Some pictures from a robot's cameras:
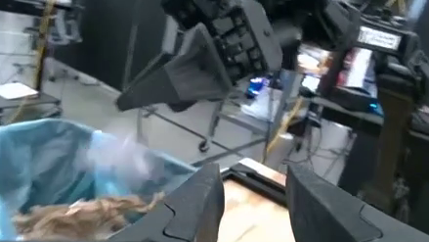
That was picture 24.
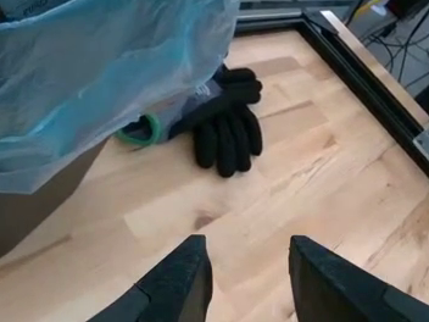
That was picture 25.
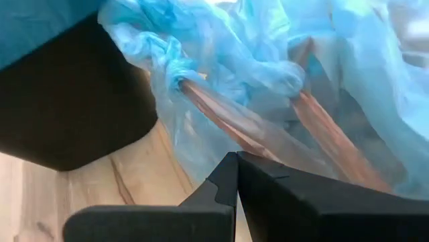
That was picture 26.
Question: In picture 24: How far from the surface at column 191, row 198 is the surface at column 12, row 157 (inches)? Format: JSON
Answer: {"answer_in": 11.4}

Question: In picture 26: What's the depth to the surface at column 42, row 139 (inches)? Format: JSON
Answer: {"answer_in": 7.8}

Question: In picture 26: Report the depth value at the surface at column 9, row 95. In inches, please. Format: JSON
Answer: {"answer_in": 6.2}

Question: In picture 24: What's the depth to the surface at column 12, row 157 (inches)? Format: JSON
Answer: {"answer_in": 11.9}

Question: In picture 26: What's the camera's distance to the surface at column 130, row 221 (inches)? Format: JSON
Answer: {"answer_in": 1.4}

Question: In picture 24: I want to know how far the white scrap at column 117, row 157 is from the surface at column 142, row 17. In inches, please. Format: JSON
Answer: {"answer_in": 127.7}

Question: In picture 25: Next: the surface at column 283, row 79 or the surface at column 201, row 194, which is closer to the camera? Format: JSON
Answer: {"answer": "surface at column 201, row 194"}

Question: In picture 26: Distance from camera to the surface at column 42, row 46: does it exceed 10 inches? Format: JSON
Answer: {"answer": false}

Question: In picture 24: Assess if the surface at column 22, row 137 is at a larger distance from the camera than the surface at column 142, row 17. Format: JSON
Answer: {"answer": false}

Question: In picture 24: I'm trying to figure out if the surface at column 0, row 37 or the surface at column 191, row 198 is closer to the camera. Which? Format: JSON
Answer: {"answer": "surface at column 191, row 198"}

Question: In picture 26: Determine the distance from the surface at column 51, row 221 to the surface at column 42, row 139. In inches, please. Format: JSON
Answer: {"answer_in": 3.5}

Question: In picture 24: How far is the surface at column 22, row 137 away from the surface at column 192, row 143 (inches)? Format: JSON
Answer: {"answer_in": 109.1}

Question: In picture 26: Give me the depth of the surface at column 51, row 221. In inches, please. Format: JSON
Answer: {"answer_in": 8.6}

